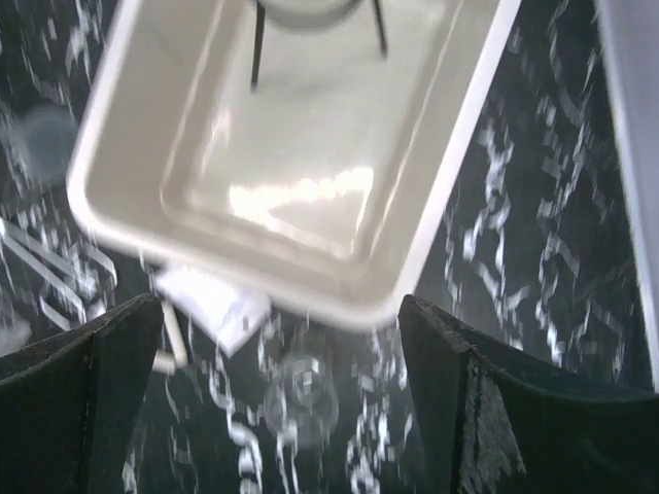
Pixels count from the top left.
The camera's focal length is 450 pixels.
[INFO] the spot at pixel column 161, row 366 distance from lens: 400 mm
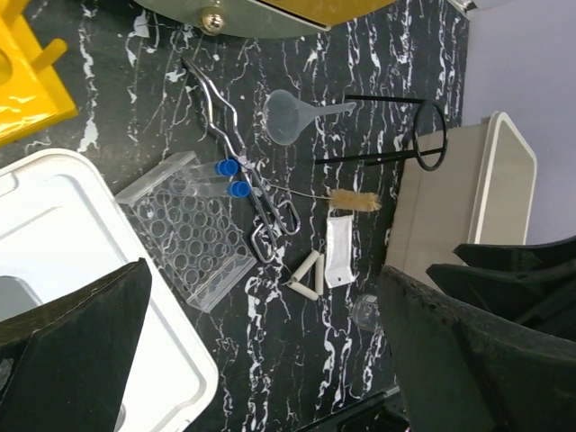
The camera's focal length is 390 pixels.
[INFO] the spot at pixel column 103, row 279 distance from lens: 116 mm
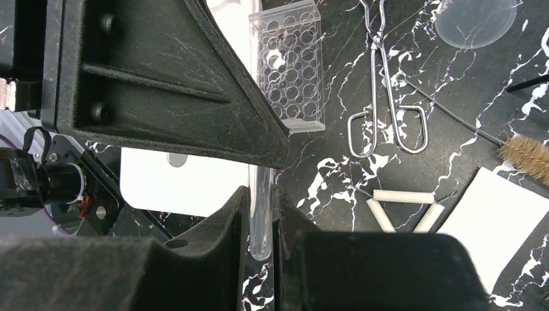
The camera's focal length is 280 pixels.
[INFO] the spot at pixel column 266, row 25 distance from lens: 342 mm
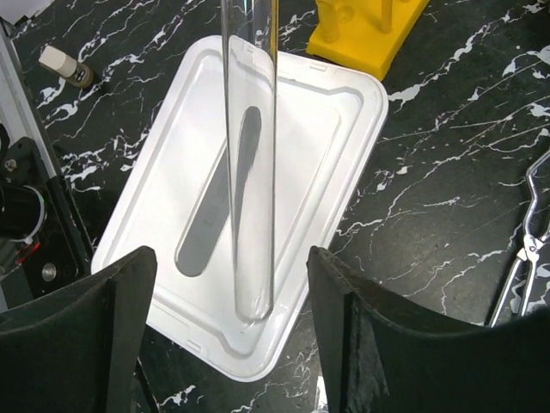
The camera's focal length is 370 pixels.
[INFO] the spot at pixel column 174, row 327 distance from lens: 338 mm
